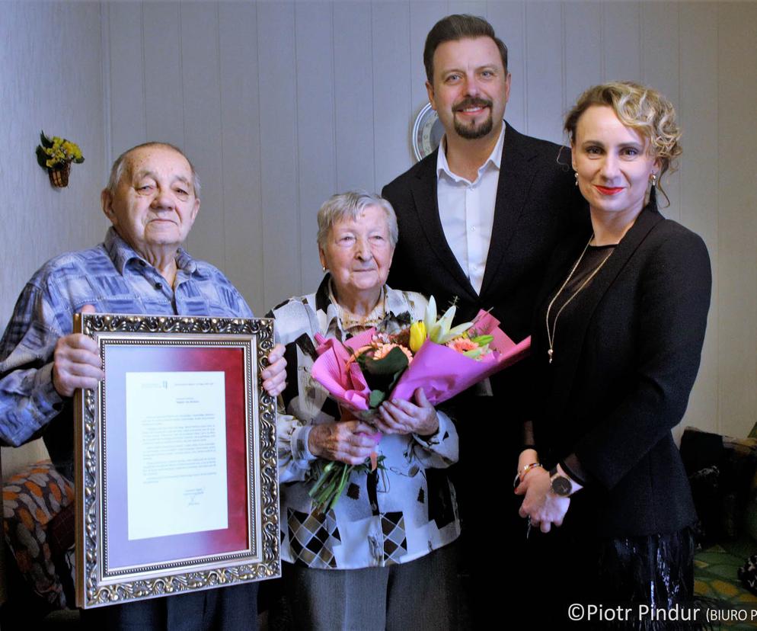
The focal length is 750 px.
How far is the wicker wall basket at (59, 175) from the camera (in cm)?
332.6
